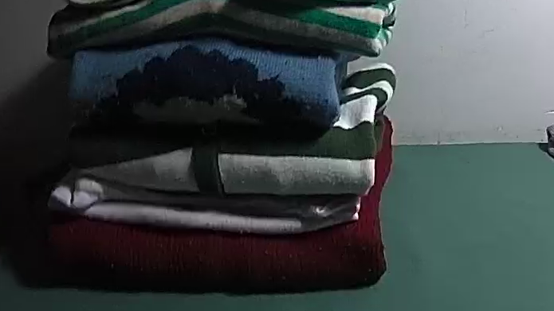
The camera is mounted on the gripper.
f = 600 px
How wide is the blue patterned towel @ (204, 78), for grasping purposes? Answer in a sentence.
I'd put it at 5.8cm.

What is the direct line distance between the blue patterned towel @ (204, 78) and the green-and-white striped garment @ (288, 3)? Tell me briefly.
roughly 7.3cm

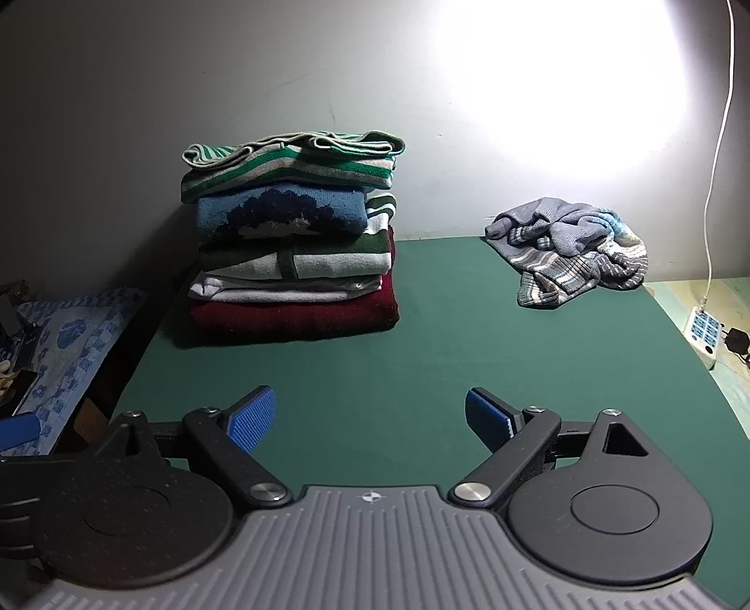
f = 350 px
What is the direct line distance between the blue patterned towel @ (282, 208) and the striped sweater @ (303, 257)? Tell me briefly.
roughly 6.0cm

